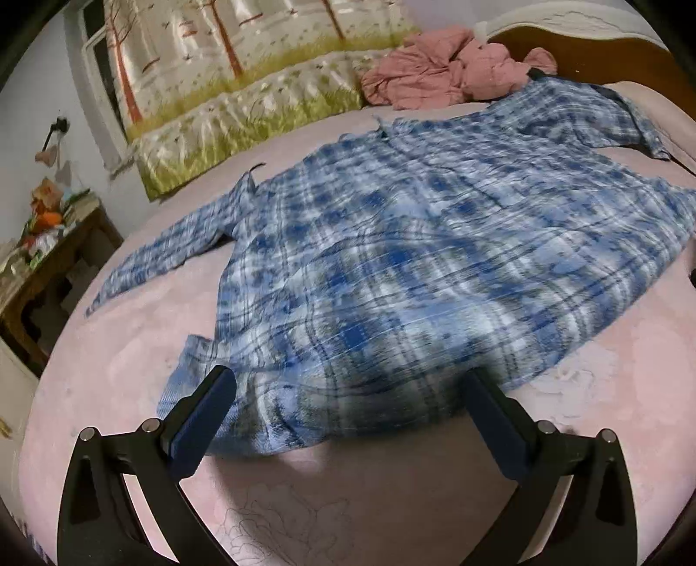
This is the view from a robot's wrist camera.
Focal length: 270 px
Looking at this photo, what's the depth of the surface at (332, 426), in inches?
approx. 4.2 in
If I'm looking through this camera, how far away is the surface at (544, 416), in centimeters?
approx. 8.3 cm
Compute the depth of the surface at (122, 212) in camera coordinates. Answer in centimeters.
approx. 102.4 cm
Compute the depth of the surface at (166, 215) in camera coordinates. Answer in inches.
approx. 25.8 in
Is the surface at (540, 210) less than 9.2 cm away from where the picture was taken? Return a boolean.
false
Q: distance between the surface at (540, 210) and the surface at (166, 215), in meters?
approx. 0.870 m
